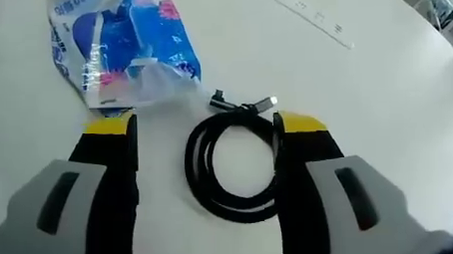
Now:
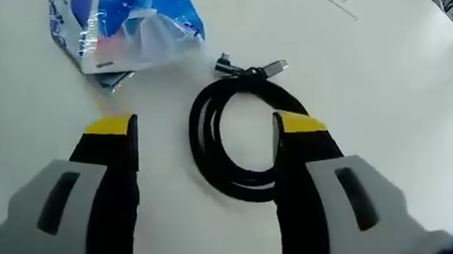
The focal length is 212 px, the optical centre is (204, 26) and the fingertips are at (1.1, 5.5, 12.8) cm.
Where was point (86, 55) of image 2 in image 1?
[90, 89]
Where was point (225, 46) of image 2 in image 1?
[219, 81]
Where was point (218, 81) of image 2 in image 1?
[212, 116]
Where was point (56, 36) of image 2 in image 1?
[59, 64]
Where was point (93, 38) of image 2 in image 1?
[95, 72]
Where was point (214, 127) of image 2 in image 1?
[207, 158]
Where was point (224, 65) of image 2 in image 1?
[218, 101]
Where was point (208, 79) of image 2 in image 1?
[203, 113]
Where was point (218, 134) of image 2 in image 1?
[211, 165]
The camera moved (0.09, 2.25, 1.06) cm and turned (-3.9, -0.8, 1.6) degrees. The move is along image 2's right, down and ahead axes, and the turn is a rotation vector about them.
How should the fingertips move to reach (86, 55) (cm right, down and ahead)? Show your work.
Same point in image 1: (90, 89)
Lens distortion: too large to triangulate
Depth ≈ 14.4 cm
Right of the camera ≈ -9.1 cm
Down from the camera ≈ 2.3 cm
Offset = (right, down, depth) - fingertips = (-9.1, 2.3, 14.4) - (1.1, 5.5, 12.8) = (-10.2, -3.2, 1.6) cm
Would closing now pinch that exact spot? no
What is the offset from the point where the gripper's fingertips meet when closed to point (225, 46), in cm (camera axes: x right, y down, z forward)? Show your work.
Same point in image 1: (219, 81)
Lens distortion: too large to triangulate
Depth ≈ 21.5 cm
Right of the camera = (x - centre x) * depth / focal length = (225 - 204) * 21.5 / 212 = 2.1 cm
Down from the camera = (y - centre y) * depth / focal length = (46 - 26) * 21.5 / 212 = 2.0 cm
Offset = (right, down, depth) - fingertips = (2.1, 2.0, 21.5) - (1.1, 5.5, 12.8) = (1.0, -3.5, 8.7) cm
Would closing now pinch that exact spot? no
